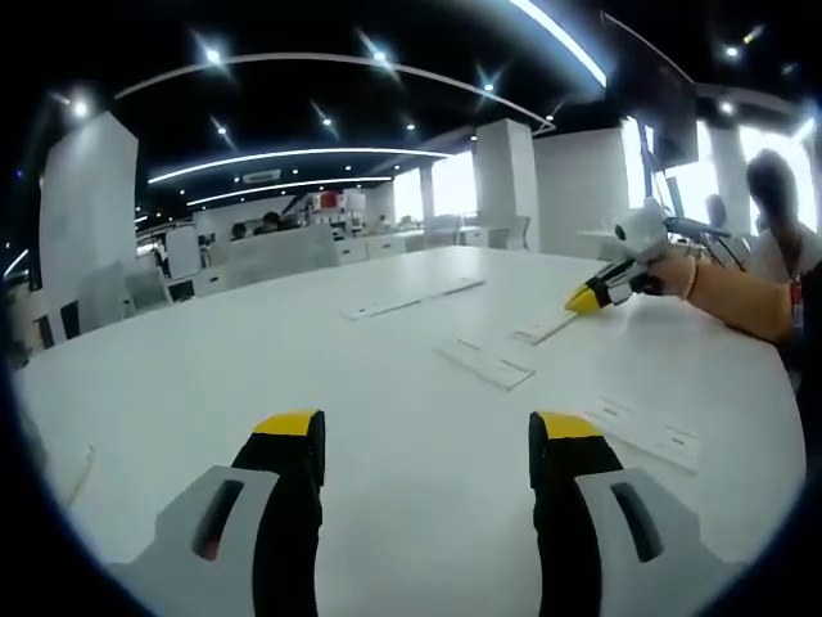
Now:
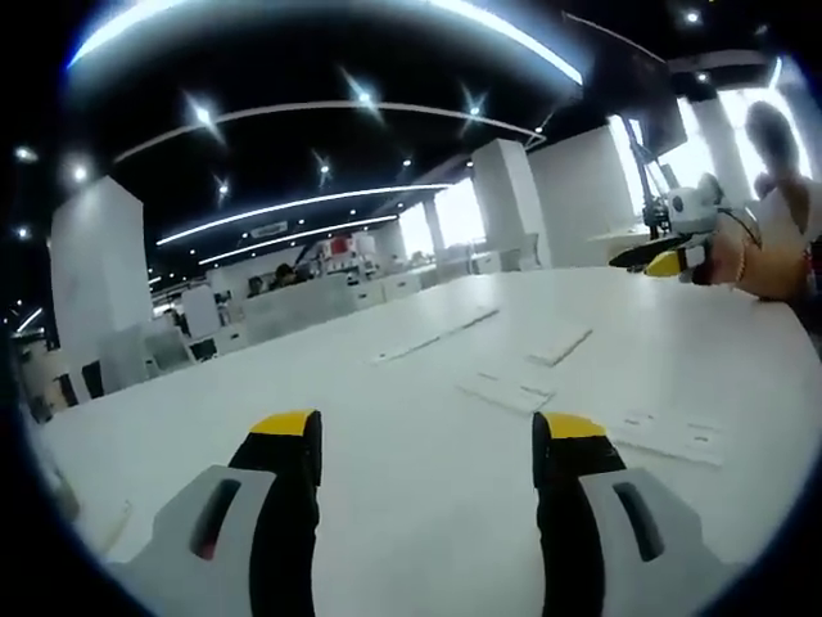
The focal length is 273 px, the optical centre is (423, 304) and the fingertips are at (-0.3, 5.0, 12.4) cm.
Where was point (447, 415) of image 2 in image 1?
[423, 379]
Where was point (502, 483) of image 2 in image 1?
[483, 454]
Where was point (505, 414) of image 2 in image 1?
[484, 385]
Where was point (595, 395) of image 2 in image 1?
[575, 380]
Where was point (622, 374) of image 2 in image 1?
[603, 365]
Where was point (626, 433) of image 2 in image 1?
[604, 422]
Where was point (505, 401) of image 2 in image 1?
[484, 372]
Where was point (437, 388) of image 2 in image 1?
[414, 351]
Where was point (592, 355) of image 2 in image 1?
[573, 342]
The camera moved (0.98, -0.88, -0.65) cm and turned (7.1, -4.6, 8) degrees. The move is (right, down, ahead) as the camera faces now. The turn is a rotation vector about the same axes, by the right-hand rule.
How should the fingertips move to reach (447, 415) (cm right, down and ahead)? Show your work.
Same point in image 1: (423, 379)
Lens distortion: too large to triangulate
Estimated depth ≈ 25.2 cm
Right of the camera ≈ 2.4 cm
Down from the camera ≈ 11.0 cm
Offset = (right, down, depth) - fingertips = (2.4, 11.0, 25.2) - (-0.3, 5.0, 12.4) = (2.7, 6.0, 12.8) cm
Would closing now pinch that exact spot? no
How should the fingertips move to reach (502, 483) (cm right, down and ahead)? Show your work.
Same point in image 1: (483, 454)
Lens distortion: too large to triangulate
Estimated depth ≈ 14.5 cm
Right of the camera ≈ 5.2 cm
Down from the camera ≈ 11.8 cm
Offset = (right, down, depth) - fingertips = (5.2, 11.8, 14.5) - (-0.3, 5.0, 12.4) = (5.5, 6.8, 2.1) cm
Would closing now pinch that exact spot? no
